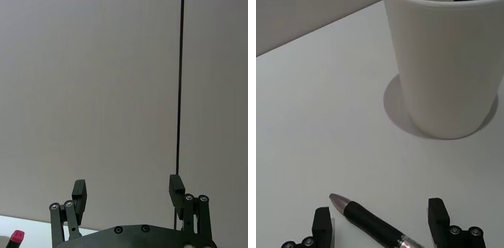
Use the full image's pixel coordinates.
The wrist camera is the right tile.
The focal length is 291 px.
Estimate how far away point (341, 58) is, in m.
0.308
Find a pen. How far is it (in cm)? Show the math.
Location: (371, 222)
Edge pixels: (382, 245), (394, 227)
Size in pixels = sqrt((394 - 382)^2 + (245 - 227)^2) = 22 px
True size ≈ 1.2 cm
Distance from the camera = focal length * true size / size in pixels = 291 * 1.2 / 22 = 15.9 cm
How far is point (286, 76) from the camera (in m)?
0.297
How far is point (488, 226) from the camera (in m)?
0.174
